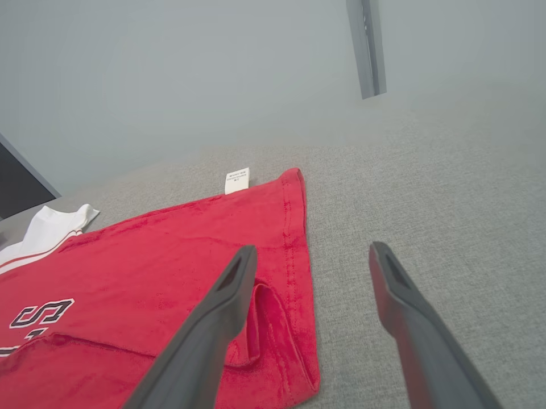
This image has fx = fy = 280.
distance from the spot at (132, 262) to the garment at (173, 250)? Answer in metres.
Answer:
roughly 0.044 metres
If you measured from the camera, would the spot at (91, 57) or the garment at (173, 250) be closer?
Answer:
The garment at (173, 250), it seems.
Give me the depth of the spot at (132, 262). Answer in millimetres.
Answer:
276 millimetres from the camera.
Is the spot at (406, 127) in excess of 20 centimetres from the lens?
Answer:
Yes.
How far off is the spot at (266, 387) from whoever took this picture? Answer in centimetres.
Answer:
It's roughly 15.1 centimetres from the lens.
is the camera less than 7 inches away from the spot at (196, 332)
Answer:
Yes.
